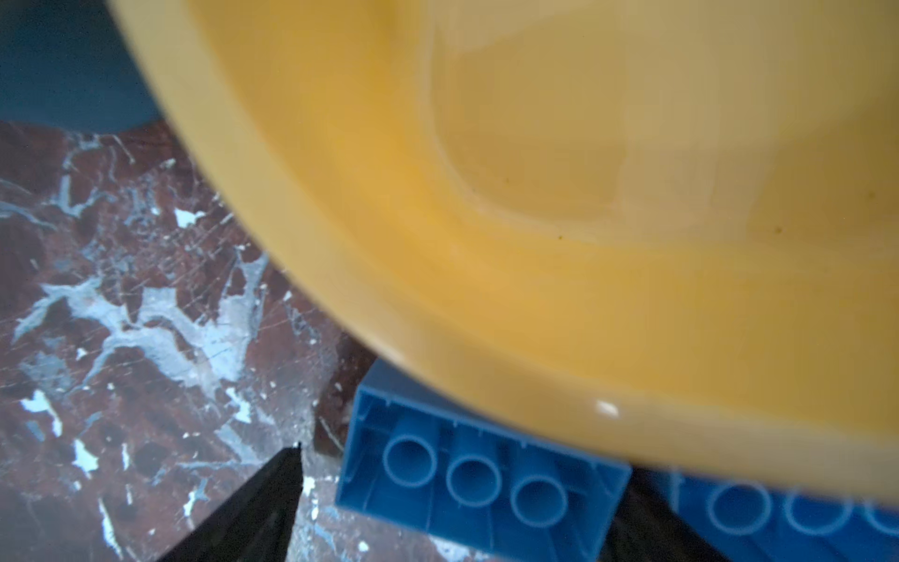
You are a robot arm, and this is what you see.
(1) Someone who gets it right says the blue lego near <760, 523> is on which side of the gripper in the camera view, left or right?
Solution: right
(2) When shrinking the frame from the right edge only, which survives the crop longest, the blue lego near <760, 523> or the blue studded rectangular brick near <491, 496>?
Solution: the blue studded rectangular brick
